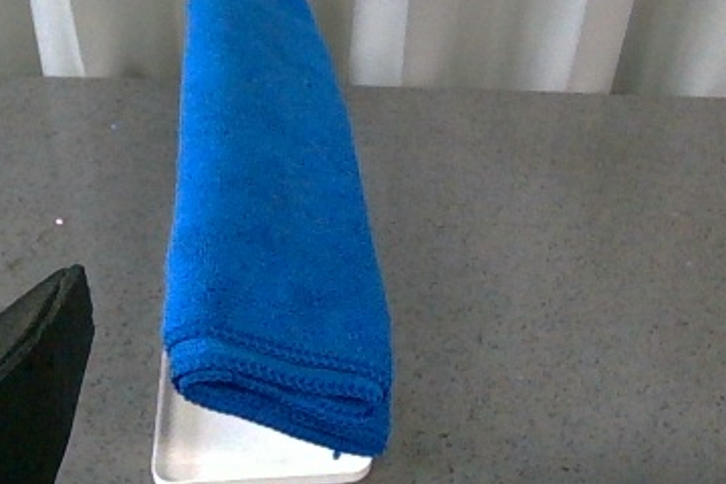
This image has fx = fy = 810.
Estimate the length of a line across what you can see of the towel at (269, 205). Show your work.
True span: about 8.9 cm
Opposite edges: (175, 201), (368, 211)
Apparent span = sqrt((368 - 175)^2 + (211 - 201)^2) = 193 px
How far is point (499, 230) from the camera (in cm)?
56.3
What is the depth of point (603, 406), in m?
0.430
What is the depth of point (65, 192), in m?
0.581
